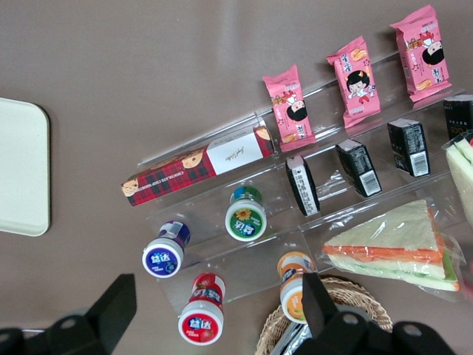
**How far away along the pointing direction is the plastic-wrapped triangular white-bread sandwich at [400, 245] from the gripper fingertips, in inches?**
approximately 6.3 inches

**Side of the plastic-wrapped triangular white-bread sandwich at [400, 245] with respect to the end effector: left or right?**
right

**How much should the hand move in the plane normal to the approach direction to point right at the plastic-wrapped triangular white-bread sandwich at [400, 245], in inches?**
7.5 inches to the right, 1.7 inches down

